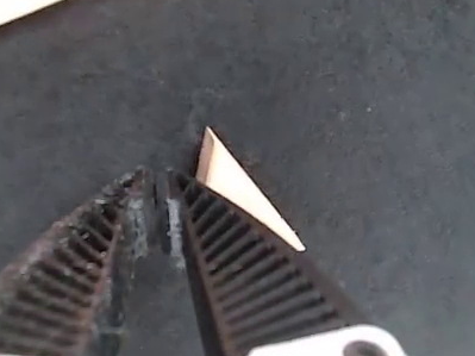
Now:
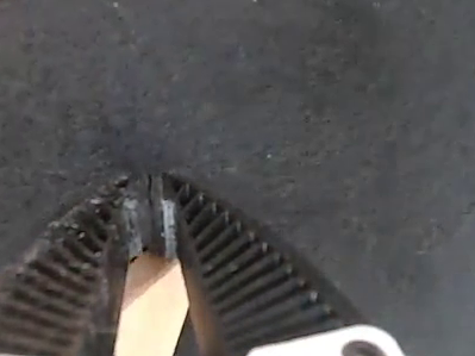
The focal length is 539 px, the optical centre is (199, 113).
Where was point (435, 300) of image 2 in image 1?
[448, 245]
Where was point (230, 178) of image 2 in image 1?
[339, 119]
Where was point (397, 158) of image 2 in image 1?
[450, 121]
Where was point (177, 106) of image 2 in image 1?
[320, 54]
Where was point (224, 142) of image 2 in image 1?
[342, 88]
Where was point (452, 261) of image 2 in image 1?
[467, 213]
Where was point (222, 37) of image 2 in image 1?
[362, 3]
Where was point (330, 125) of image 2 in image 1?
[414, 86]
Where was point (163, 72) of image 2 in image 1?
[318, 24]
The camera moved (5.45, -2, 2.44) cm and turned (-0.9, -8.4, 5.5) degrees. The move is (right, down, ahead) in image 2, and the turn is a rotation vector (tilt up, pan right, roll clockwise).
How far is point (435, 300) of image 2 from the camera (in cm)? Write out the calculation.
Match in image 1: (448, 245)
Lens distortion: small
Corrected for the turn = (448, 245) rotated by (0.9, 8.4, -5.5) degrees = (563, 217)
Shift in x = 563 − 435 = 128 px
Pixels from centre = 563 − 199 = 364 px
Depth = (focal length × move right − pixels from centre × move ahead) / shift = (539 × 5.45 − 364 × 2.44) / 128 = (2937.55 − 888.16) / 128 = 2049.39 / 128 = 16.0 cm
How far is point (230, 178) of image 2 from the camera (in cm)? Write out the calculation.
Match in image 1: (339, 119)
Lens distortion: small
Corrected for the turn = (339, 119) rotated by (0.9, 8.4, -5.5) degrees = (427, 93)
Shift in x = 427 − 230 = 197 px
Pixels from centre = 427 − 199 = 228 px
Depth = (focal length × move right − pixels from centre × move ahead) / shift = (539 × 5.45 − 228 × 2.44) / 197 = (2937.55 − 556.32) / 197 = 2381.23 / 197 = 12.1 cm
